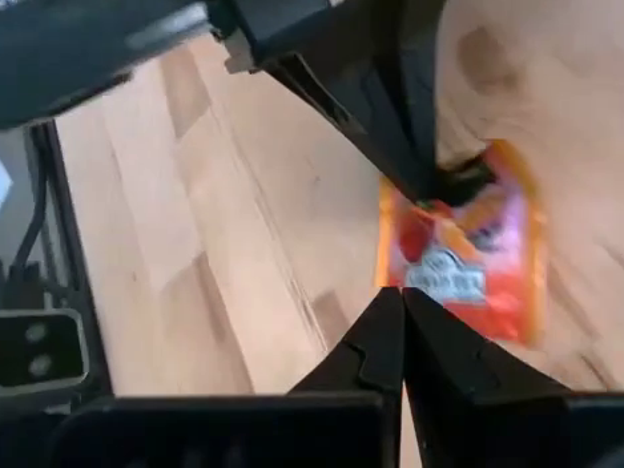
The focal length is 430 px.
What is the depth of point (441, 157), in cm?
16.2
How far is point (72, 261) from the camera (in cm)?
27.1
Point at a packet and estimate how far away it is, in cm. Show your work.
Position in the image: (462, 253)
Edges: (379, 236), (543, 243)
Span in the image = √((543 − 379)² + (243 − 236)²) = 164 px
Physical span ≈ 6.0 cm
Depth = focal length × physical span ÷ span in the image = 430 × 6.0 ÷ 164 = 15.7 cm
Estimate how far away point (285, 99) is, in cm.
20.6
